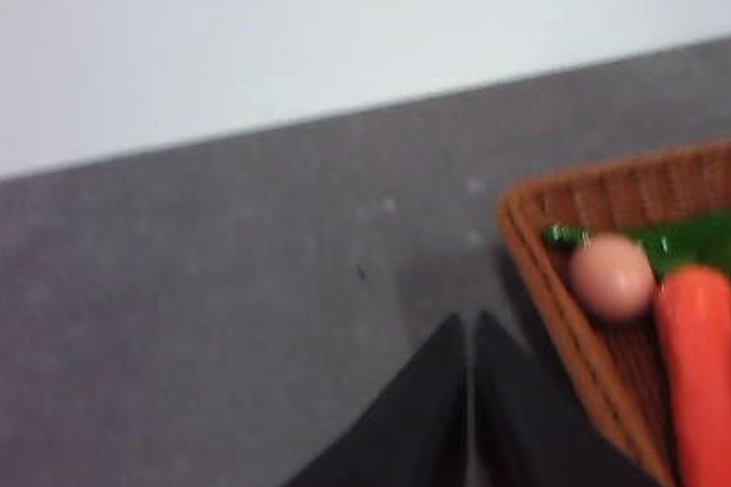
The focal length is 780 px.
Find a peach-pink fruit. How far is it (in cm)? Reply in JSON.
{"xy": [612, 277], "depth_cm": 39.1}
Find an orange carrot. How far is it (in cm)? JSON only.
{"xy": [709, 396], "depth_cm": 32.1}
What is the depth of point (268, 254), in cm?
53.5
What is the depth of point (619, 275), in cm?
39.1
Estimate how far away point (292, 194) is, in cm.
61.0
